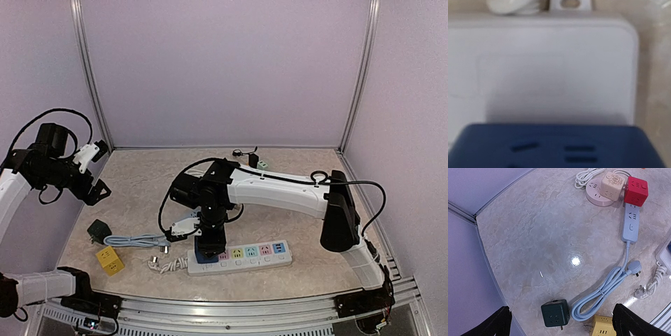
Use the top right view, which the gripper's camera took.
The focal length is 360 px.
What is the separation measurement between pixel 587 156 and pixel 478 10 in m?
0.079

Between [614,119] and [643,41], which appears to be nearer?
[614,119]

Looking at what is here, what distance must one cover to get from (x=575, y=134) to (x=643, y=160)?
0.94 inches

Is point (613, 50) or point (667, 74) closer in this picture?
point (613, 50)

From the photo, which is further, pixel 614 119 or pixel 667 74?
pixel 667 74

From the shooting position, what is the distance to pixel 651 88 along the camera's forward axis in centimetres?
15.2

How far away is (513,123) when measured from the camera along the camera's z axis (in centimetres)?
12.5

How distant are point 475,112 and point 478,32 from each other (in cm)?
2.7

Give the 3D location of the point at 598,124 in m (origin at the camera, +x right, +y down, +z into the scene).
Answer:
(0.014, 0.014, 0.125)

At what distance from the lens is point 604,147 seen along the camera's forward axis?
0.325 ft

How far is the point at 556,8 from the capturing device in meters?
0.137

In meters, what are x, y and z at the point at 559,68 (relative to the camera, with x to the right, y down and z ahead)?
(0.000, -0.005, 0.119)

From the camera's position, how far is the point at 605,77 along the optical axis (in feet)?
0.393

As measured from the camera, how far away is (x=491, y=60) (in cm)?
11.8

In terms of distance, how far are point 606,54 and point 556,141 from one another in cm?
3.4

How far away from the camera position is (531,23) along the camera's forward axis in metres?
0.116

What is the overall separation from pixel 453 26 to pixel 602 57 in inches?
1.97

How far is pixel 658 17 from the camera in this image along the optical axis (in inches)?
5.65

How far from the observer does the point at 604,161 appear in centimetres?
9.1

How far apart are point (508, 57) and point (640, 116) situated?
0.069m

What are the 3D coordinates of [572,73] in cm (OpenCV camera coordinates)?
(0.4, -0.3, 11.9)
